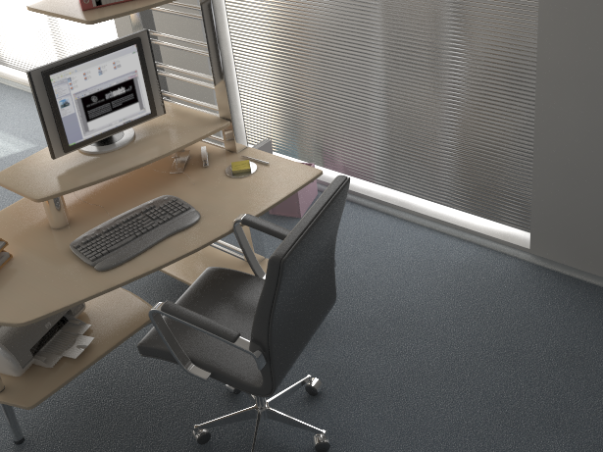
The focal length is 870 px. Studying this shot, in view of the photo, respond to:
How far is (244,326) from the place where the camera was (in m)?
3.07

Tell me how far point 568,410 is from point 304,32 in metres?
2.23

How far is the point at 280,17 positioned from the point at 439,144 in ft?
3.49

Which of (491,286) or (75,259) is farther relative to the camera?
(491,286)

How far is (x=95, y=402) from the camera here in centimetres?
358

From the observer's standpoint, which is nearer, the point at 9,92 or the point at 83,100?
the point at 83,100

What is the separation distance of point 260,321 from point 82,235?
0.94 meters

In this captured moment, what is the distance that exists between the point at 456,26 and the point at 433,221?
1.02 m

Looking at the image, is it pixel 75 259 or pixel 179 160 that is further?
pixel 179 160

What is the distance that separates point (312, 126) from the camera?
4.70 m

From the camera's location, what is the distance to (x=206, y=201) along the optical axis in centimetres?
340

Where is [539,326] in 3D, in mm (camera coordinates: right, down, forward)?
(996, 421, 3685)

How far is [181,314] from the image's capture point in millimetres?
2761

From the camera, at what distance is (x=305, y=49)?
4.45 meters

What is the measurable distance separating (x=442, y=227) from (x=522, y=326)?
78cm

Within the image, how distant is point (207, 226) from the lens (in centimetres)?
325

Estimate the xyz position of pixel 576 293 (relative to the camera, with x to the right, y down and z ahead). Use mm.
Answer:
(1196, 294, 3838)

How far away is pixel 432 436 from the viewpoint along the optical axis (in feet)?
10.7

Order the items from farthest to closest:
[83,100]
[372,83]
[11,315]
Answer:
[372,83] > [83,100] > [11,315]

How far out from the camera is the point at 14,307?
116 inches

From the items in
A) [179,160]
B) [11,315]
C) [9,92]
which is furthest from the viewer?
[9,92]

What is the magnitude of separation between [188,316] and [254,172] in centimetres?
95

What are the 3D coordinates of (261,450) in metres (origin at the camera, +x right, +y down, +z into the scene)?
(-0.15, 0.84, 3.28)
